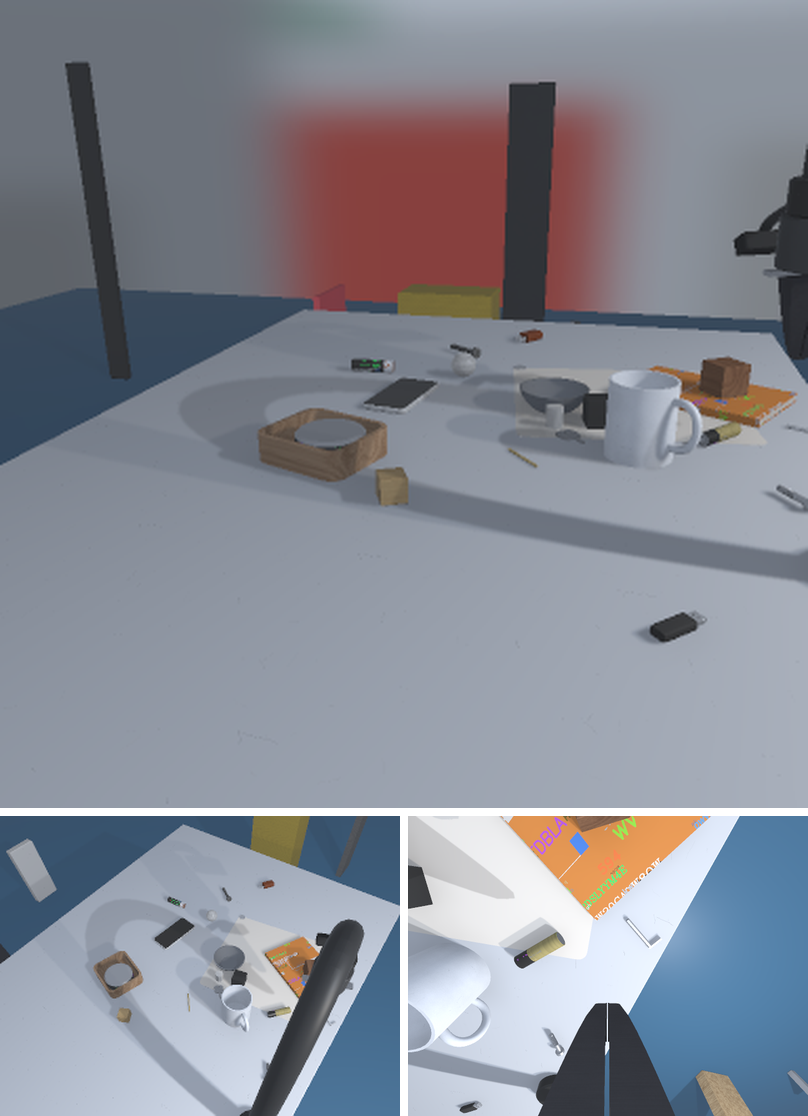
**Question:** Is it the case that the bolt seen at (557, 1044) lies farther from the camera than the hex key seen at (642, 936)? Write 1 for yes and 0 for no.
**Answer:** 1

**Question:** please estimate depth for the mug seen at (444, 994)
Measure in inches.
**Answer:** 6.9

**Question:** Work out how far the USB stick seen at (470, 1107) is from the camera's viewpoint. Measure in inches.
**Answer:** 15.1

**Question:** Is the spot at pixel (493, 865) more remote from the camera than the spot at pixel (542, 975)? Write 1 for yes and 0 for no.
**Answer:** 0

